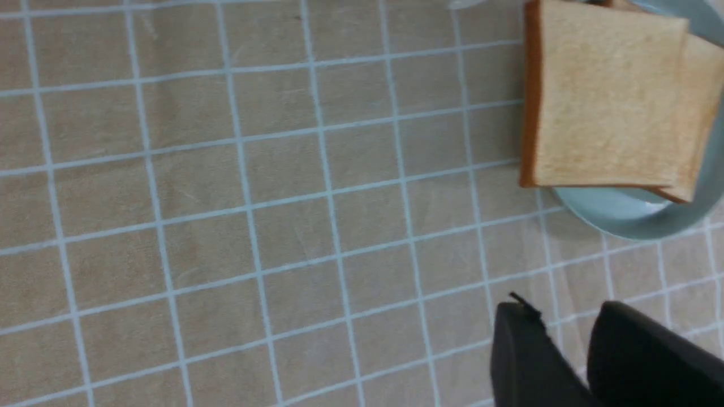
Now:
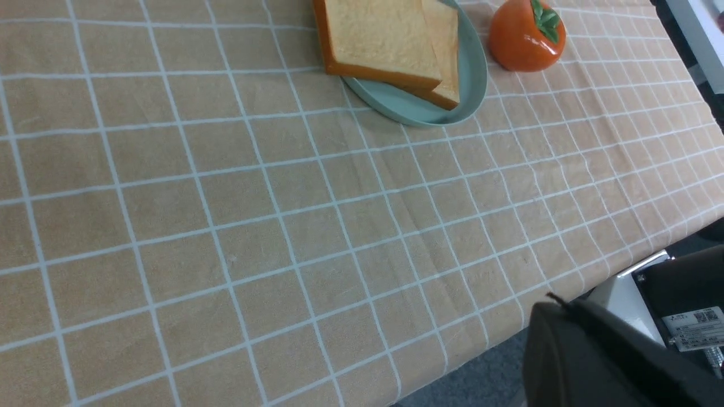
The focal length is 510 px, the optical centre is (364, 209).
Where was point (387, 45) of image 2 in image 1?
[612, 145]
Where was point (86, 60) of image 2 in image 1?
[249, 187]
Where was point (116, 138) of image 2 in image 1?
[272, 282]
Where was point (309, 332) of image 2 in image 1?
out of view
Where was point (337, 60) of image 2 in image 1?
[537, 181]
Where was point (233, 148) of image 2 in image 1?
[393, 281]
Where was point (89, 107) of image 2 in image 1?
[247, 247]
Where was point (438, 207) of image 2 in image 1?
hidden
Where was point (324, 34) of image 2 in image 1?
[529, 137]
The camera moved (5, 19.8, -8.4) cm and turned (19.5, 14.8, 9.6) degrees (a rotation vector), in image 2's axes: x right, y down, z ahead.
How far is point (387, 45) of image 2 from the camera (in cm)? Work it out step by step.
Same point in image 1: (612, 145)
Lens distortion: small
Corrected for the turn = (612, 145) rotated by (-19.5, -14.8, -9.6) degrees = (466, 292)
Parallax in y = 292 - 45 = 247 px
Pixels from centre = 292 - 209 = 83 px
Depth = (focal length · move down - pixels from centre · move ahead) / parallax = (510 · 19.8 - 83 · (-8.4)) / 247 = (10098 - (-697.2)) / 247 = 10795.2 / 247 = 43.7 cm
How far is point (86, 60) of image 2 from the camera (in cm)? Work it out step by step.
Same point in image 1: (249, 187)
Lens distortion: small
Corrected for the turn = (249, 187) rotated by (-19.5, -14.8, -9.6) degrees = (100, 408)
Parallax in y = 408 - 60 = 348 px
Pixels from centre = 408 - 209 = 199 px
Depth = (focal length · move down - pixels from centre · move ahead) / parallax = (510 · 19.8 - 199 · (-8.4)) / 348 = (10098 - (-1671.6)) / 348 = 11769.6 / 348 = 33.8 cm
